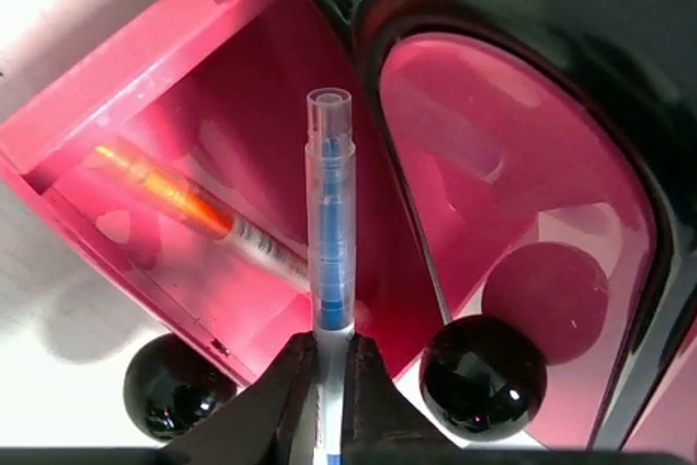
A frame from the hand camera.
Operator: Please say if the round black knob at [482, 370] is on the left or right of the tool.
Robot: Right.
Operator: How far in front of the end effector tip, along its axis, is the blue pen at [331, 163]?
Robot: 0.6 cm.
